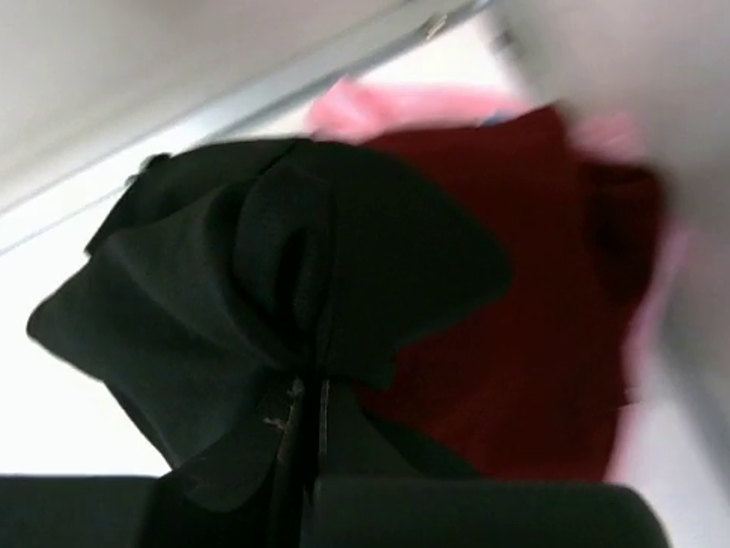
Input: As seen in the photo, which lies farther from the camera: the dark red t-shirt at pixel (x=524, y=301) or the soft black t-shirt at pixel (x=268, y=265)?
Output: the dark red t-shirt
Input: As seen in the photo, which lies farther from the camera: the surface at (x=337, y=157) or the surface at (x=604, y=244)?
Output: the surface at (x=604, y=244)
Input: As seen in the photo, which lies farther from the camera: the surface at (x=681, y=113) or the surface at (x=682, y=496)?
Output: the surface at (x=682, y=496)
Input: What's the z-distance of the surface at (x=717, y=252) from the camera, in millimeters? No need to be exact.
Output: approx. 274 mm
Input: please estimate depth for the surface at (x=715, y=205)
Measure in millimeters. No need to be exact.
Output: approx. 262 mm
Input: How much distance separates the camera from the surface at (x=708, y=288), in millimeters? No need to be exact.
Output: approx. 297 mm
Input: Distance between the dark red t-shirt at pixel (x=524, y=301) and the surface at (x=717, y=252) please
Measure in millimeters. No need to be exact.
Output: approx. 88 mm
